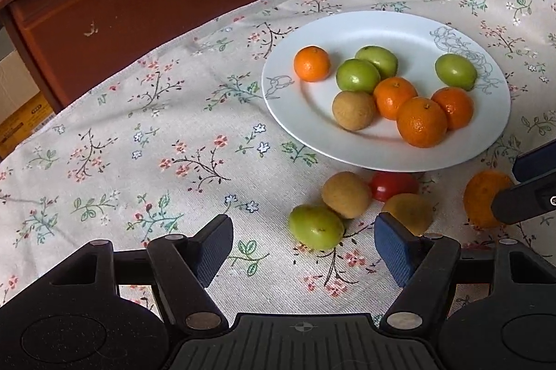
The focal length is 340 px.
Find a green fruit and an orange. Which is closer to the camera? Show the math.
Green fruit: pixel (318, 228), depth: about 17.7 cm
Orange: pixel (420, 122), depth: about 20.4 cm
Depths: 17.7 < 20.4
Closer: green fruit
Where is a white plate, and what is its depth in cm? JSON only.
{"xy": [302, 107], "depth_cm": 25.0}
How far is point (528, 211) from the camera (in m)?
0.142
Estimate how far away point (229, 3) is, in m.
0.352
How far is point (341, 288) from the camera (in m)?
0.172
